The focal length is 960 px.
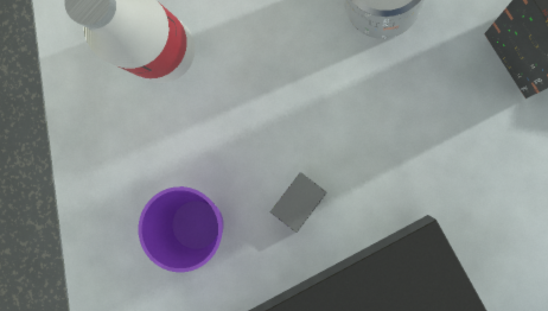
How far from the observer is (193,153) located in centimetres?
83.9

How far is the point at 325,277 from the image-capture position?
74.3cm

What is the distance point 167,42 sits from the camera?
731mm

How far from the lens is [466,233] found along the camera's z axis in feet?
2.68

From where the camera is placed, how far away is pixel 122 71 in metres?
0.85

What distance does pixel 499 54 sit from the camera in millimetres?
805

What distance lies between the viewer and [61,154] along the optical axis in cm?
85.0

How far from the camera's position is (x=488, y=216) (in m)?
0.81

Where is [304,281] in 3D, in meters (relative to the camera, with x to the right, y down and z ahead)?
(0.025, 0.107, 0.813)

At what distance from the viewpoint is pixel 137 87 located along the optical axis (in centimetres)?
84.6
